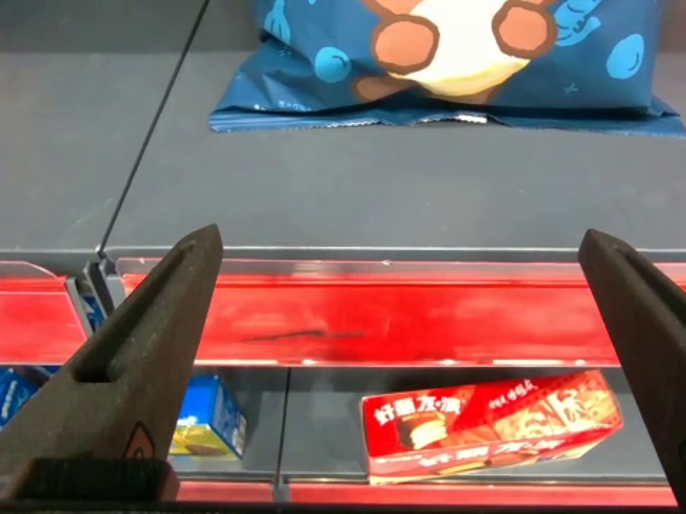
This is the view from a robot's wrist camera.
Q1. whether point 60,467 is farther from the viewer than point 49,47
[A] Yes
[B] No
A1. B

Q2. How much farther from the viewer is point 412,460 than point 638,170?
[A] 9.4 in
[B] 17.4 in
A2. A

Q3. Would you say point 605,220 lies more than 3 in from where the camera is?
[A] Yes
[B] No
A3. A

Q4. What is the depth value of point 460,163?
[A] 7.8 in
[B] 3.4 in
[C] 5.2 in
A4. A

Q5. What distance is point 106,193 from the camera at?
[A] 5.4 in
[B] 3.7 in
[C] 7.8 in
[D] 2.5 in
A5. C

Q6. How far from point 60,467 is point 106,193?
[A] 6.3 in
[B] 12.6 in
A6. A

